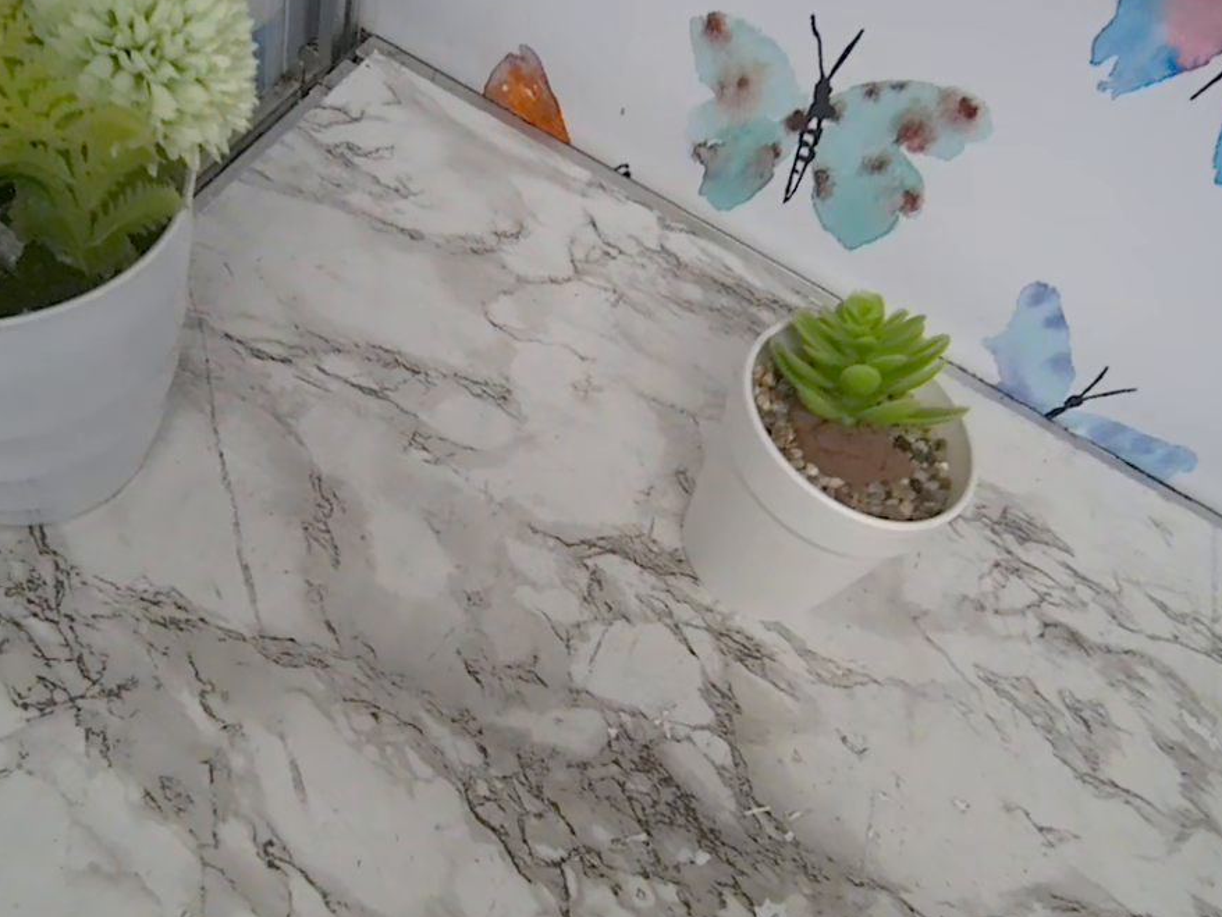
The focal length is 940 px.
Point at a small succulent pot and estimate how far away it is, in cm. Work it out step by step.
Location: (778, 540)
Opposite edges: (710, 435), (911, 552)
Size in the image = √((911 − 710)² + (552 − 435)²) = 233 px
Actual size ≈ 8.0 cm
Depth = focal length × actual size / size in the image = 940 × 8.0 / 233 = 32.3 cm
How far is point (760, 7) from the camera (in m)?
0.457
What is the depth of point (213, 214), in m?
0.426
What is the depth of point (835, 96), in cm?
47.0
